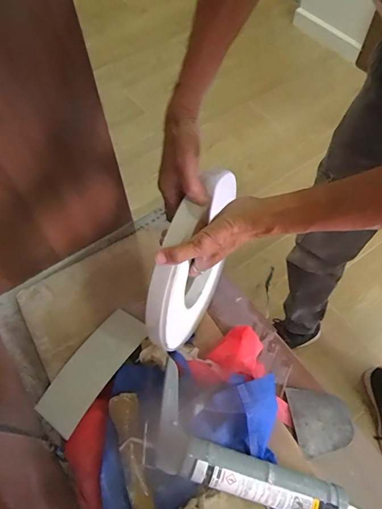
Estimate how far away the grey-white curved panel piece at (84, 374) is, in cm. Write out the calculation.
Edge pixels: (131, 315), (49, 424)
True size: about 23.3 cm
Size in the image = sqrt((131 - 49)^2 + (424 - 315)^2) = 136 px
Focal length: about 370 px
Depth = focal length * true size / size in the image = 370 * 23.3 / 136 = 63.4 cm
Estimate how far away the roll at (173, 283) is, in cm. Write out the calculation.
Edge pixels: (225, 169), (164, 350)
True size: about 28.8 cm
Size in the image = sqrt((225 - 164)^2 + (350 - 169)^2) = 191 px
Depth = focal length * true size / size in the image = 370 * 28.8 / 191 = 55.8 cm
